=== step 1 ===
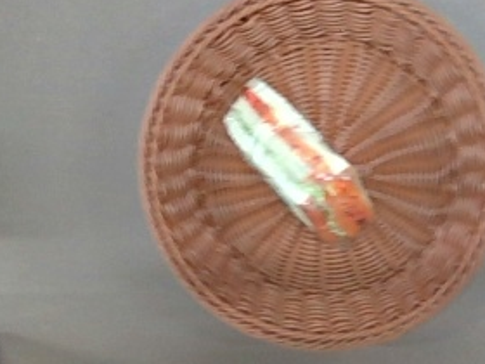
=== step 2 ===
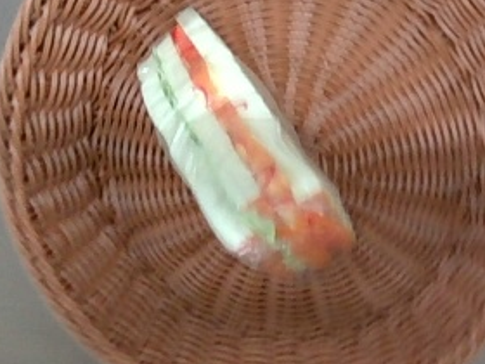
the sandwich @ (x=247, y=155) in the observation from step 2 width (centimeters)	5.3
